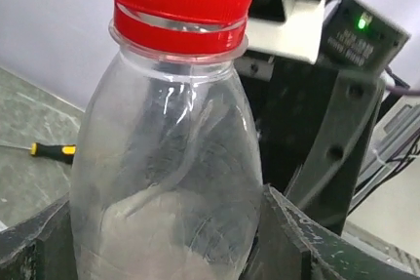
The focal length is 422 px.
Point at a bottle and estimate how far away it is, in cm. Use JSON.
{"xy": [170, 171], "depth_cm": 10.6}
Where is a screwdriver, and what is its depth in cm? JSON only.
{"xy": [13, 148], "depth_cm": 59.2}
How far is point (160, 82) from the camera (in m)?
0.100
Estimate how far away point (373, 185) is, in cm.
76.0
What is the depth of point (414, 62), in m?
0.701
